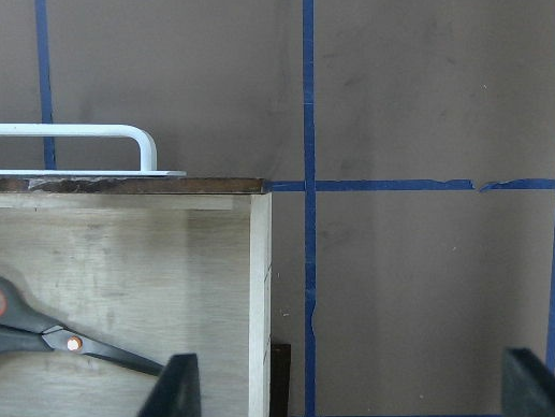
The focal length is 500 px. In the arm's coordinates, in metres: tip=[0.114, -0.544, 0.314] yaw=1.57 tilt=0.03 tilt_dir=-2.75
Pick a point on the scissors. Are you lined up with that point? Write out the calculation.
Scissors: at (40, 334)
Where the gripper would land: (327, 216)
Offset right in the image ≈ -0.211 m
Offset up in the image ≈ -0.066 m
Image right, in the arm's axes = (cos(yaw), sin(yaw)) = (cos(1.57), sin(1.57)) = (0.001, 1.000)
Image up, in the arm's axes = (-sin(yaw), cos(yaw)) = (-1.000, 0.001)
Move = offset right × image right + offset up × image up = -0.211 × (0.001, 1.000) + (-0.066) × (-1.000, 0.001) = (0.066, -0.211) m
Goal = tip + move = (0.114, -0.544) + (0.066, -0.211) = (0.180, -0.755) m
Distance to move = √(0.066² + (-0.211)²) = 0.221 m
Lined up (within 0.02 m)? 0.221 ≥ 0.02, so no
